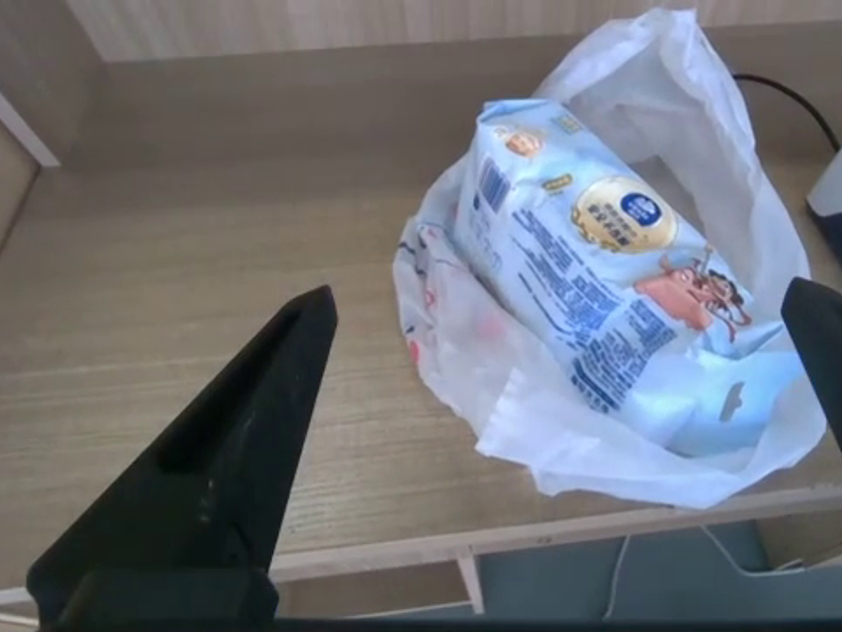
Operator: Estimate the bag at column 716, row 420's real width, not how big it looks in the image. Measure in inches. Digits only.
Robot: 9.1
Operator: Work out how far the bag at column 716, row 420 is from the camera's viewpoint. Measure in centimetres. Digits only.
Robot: 28.2
